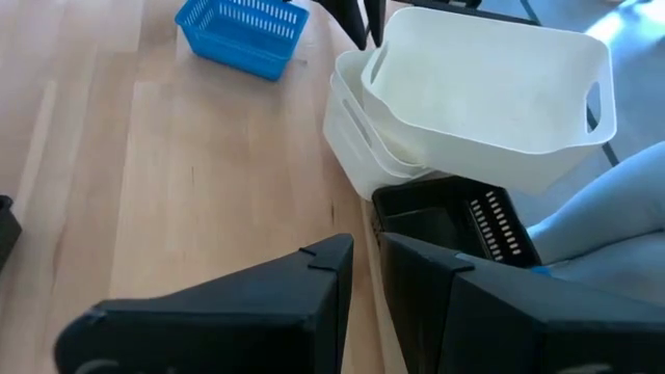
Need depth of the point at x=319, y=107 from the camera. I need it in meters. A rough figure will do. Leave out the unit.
0.51
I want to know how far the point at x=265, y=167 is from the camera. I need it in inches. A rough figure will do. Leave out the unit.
17
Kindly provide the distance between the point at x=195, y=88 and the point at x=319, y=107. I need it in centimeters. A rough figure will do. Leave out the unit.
17
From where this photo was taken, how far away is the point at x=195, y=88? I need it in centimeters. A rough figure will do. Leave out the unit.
46
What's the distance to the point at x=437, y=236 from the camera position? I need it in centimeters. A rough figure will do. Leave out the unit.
44
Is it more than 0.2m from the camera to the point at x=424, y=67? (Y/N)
Y
